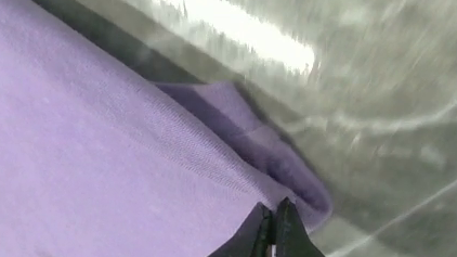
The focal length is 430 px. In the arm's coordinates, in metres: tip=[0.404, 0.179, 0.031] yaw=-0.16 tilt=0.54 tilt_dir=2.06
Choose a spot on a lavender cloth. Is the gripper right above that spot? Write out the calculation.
Lavender cloth: at (83, 172)
Spot straight below the gripper: (286, 197)
Gap right in the image ≈ -0.089 m
Gap up in the image ≈ -0.001 m
Image right, in the arm's axes = (cos(yaw), sin(yaw)) = (cos(-0.16), sin(-0.16)) = (0.987, -0.159)
Image up, in the arm's axes = (-sin(yaw), cos(yaw)) = (0.159, 0.987)
Move = gap right · image right + gap up · image up = -0.089 · (0.987, -0.159) + (-0.001) · (0.159, 0.987) = (-0.088, 0.013) m
Target = tip + move = (0.404, 0.179) + (-0.088, 0.013) = (0.316, 0.192) m
Distance to move = √((-0.088)² + 0.013²) = 0.089 m
Lined up (within 0.02 m)? 0.089 ≥ 0.02, so no
